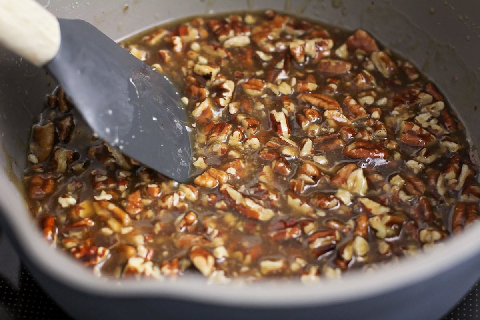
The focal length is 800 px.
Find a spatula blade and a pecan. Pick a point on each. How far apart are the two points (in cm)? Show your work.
Spatula blade: pixel (122, 100), depth ≈ 32.6 cm
Pecan: pixel (246, 204), depth ≈ 32.7 cm
Offset in the image plane ≈ 6.6 cm
Depth offset = 32.7 − 32.6 = 0.1 cm
Distance = √(offset in the image plane² + depth offset²) = √(6.6² + 0.1²) = 6.6 cm
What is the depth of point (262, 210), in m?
0.326
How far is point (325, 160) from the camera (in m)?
0.347
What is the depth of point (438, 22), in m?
0.385
